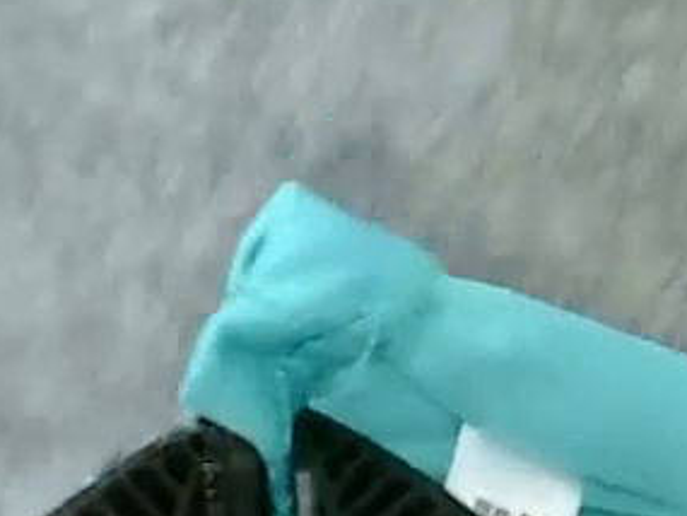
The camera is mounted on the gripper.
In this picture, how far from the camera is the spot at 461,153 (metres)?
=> Roughly 0.106 metres
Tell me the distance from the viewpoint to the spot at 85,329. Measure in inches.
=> Roughly 4.1 inches
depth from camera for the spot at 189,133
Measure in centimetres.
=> Roughly 10.2 centimetres
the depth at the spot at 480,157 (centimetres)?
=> Roughly 10.7 centimetres
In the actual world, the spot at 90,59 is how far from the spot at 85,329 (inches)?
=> Roughly 1.0 inches
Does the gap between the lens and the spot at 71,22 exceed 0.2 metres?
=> No
